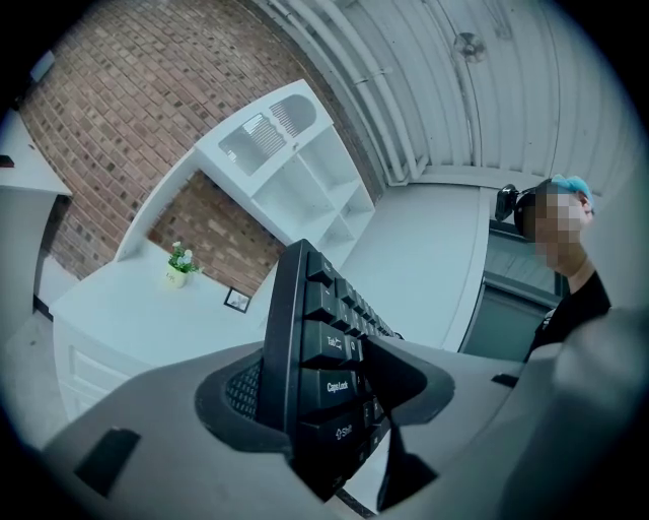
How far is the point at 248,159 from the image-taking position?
52.0cm

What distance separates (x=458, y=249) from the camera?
934 mm

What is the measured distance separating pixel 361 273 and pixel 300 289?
127.0 centimetres

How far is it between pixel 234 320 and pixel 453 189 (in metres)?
2.14

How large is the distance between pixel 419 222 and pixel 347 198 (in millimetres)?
786

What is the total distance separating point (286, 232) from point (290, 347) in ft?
2.33

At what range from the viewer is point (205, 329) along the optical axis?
1.633 ft

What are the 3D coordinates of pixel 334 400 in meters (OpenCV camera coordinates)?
(0.005, 0.074, 0.063)

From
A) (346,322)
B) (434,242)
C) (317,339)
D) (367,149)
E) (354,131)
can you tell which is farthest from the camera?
(367,149)

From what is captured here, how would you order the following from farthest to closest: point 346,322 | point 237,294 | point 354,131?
point 354,131, point 237,294, point 346,322

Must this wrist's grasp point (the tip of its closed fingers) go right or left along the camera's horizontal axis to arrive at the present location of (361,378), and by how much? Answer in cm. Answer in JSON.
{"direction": "right", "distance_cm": 2.0}

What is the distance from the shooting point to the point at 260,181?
56.8 cm

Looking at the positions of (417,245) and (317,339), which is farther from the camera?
(417,245)

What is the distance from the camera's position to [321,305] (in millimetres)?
86

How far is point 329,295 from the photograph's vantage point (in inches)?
3.85

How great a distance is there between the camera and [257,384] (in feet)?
0.22

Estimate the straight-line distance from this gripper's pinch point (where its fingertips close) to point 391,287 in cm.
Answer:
112.1

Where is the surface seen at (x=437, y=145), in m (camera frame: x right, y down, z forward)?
(1.166, -1.177, 1.134)

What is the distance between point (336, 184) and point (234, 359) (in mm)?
1205

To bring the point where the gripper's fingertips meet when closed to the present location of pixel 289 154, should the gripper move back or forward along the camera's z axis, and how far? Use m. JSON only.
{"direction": "forward", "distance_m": 0.501}

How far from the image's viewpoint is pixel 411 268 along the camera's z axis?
1.09 meters

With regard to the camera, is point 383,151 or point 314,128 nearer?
point 314,128

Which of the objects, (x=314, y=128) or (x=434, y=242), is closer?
(x=314, y=128)

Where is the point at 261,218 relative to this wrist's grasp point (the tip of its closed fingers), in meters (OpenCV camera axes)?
(-0.338, -0.271, 0.646)

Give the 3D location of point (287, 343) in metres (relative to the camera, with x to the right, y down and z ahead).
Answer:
(-0.019, 0.043, 0.072)

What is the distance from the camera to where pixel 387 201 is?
1.61 metres

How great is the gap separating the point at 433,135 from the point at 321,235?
1.56 m
